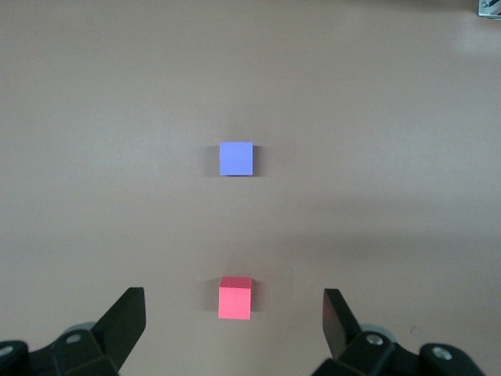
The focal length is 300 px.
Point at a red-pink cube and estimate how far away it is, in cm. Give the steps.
Pixel: (233, 287)
Edge pixels: (234, 318), (235, 277)
Apparent size = √((235 - 234)² + (318 - 277)²) = 41 px
Real size ≈ 7.7 cm
Depth = focal length × real size / apparent size = 300 × 7.7 / 41 = 56.3 cm
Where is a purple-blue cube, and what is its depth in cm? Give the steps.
Pixel: (236, 154)
Edge pixels: (236, 142), (236, 175)
Apparent size = 175 - 142 = 33 px
Real size ≈ 6.0 cm
Depth = focal length × real size / apparent size = 300 × 6.0 / 33 = 54.5 cm
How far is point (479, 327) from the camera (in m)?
0.640
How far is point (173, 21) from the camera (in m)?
0.603
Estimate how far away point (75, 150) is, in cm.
61.8
